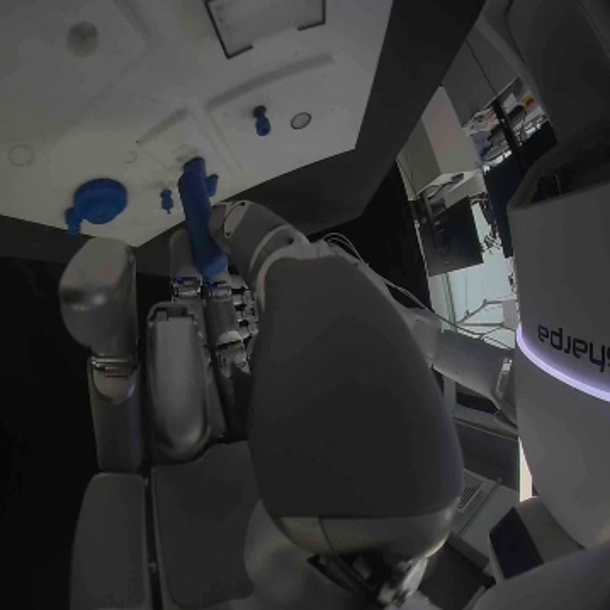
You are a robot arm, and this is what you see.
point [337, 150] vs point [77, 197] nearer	Point [77, 197].
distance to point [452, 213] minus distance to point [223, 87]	138.1 cm.
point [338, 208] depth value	58.6 cm.
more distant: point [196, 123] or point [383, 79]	Point [383, 79].
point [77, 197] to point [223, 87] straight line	17.0 cm.
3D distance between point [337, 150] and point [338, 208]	28.3 cm.
